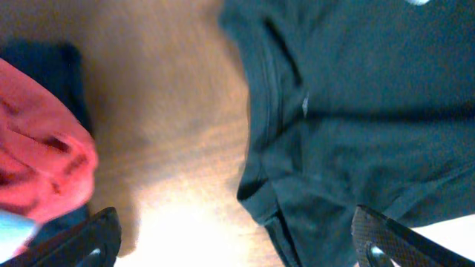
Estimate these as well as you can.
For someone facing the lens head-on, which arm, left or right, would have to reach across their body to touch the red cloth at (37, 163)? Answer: Left.
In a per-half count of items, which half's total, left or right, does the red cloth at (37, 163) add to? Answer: Left.
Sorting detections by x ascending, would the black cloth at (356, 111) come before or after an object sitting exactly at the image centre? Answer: After.
